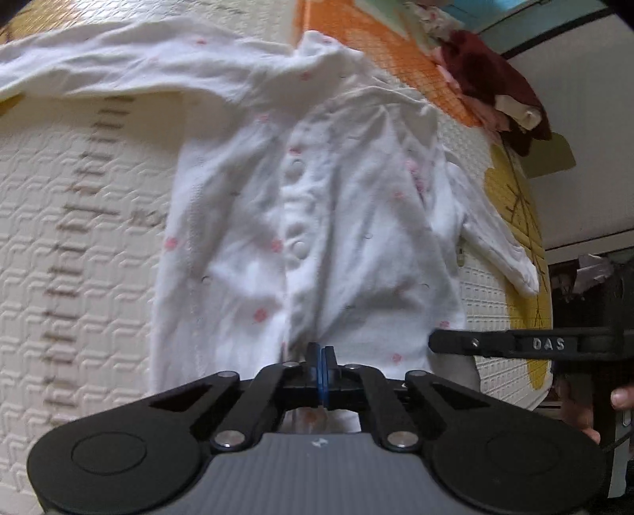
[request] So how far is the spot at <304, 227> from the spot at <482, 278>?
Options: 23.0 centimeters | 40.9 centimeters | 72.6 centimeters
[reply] 23.0 centimeters
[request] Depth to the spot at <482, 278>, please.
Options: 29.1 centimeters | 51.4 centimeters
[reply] 29.1 centimeters
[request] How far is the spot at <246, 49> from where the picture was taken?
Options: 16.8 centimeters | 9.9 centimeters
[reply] 16.8 centimeters
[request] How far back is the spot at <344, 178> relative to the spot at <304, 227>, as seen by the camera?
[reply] 2.6 centimeters
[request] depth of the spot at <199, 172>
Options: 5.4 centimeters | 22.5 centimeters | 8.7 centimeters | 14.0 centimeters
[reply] 14.0 centimeters
